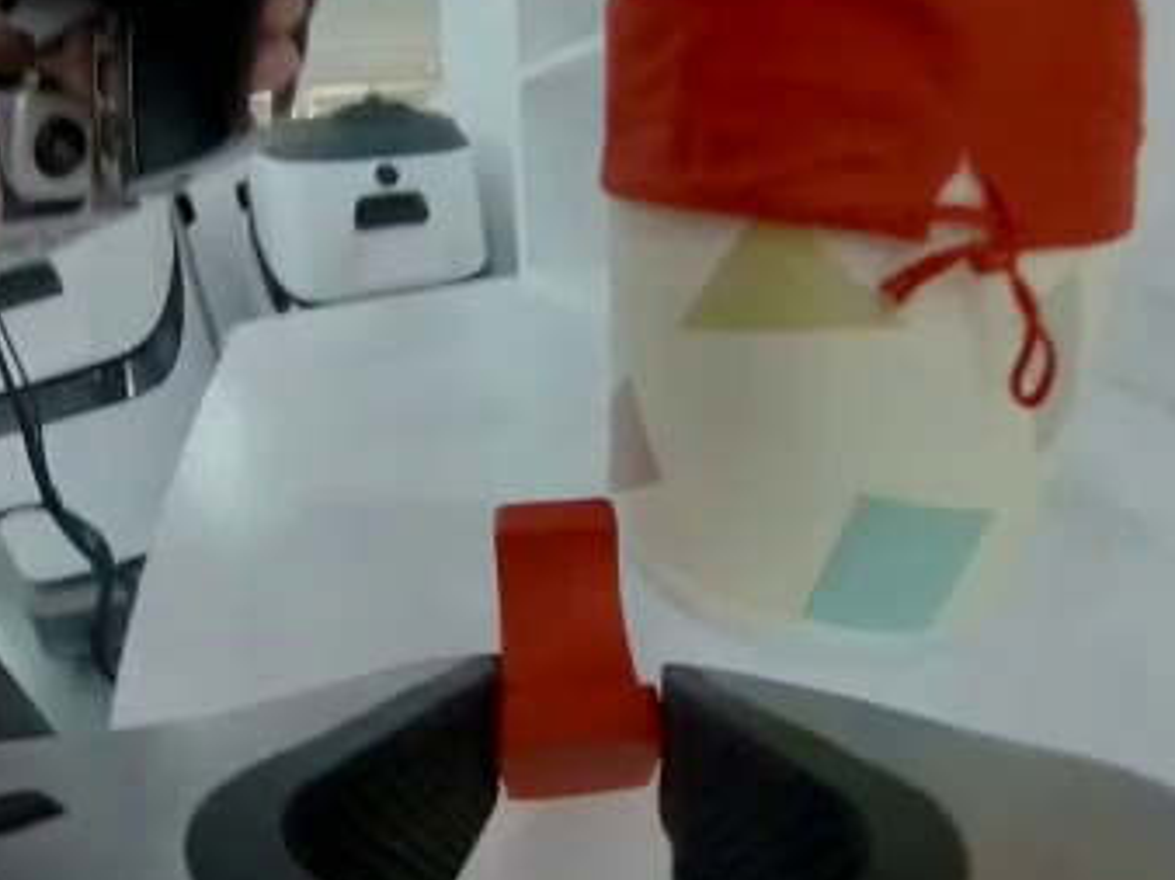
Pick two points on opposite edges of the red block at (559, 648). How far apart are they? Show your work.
Actual size ≈ 2.8 cm
Edge pixels: (503, 649), (632, 647)
Size in pixels = √((632 − 503)² + (649 − 647)²) = 129 px
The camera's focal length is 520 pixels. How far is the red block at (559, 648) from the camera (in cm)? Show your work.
Depth = focal length × actual size / size in pixels = 520 × 2.8 / 129 = 11.3 cm
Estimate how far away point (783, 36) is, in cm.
9.1
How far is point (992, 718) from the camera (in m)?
0.121
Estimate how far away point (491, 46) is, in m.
1.157
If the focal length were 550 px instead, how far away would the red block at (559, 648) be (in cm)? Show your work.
Depth = focal length × actual size / size in pixels = 550 × 2.8 / 129 = 11.9 cm
